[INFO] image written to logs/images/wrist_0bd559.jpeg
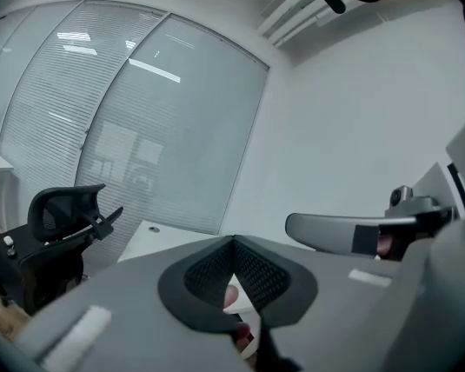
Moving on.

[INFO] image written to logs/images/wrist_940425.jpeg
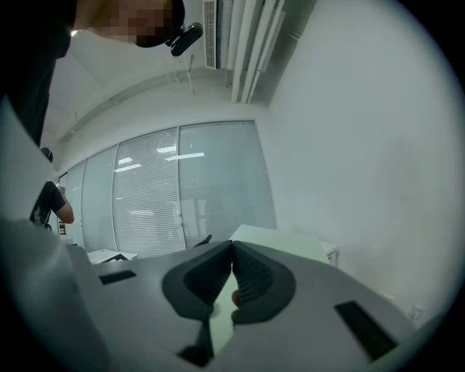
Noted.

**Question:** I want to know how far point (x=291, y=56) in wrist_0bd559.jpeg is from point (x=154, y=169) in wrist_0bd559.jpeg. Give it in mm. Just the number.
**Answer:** 1863

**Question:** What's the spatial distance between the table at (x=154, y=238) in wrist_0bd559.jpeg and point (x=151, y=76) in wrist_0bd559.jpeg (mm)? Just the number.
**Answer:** 983

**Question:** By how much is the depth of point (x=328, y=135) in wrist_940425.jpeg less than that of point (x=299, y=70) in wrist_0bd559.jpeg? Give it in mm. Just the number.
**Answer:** 341

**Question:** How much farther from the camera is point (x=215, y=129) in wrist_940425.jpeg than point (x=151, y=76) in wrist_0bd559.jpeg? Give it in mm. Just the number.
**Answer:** 744

